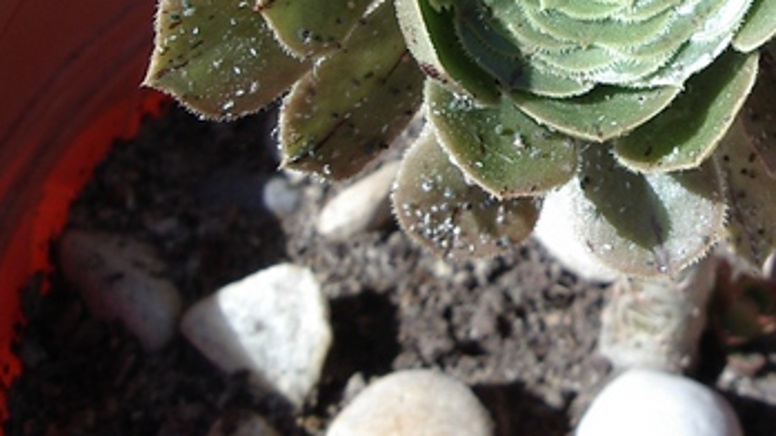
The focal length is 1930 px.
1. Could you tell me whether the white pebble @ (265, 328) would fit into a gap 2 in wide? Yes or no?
Yes
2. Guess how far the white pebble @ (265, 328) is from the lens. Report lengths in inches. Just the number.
16.1
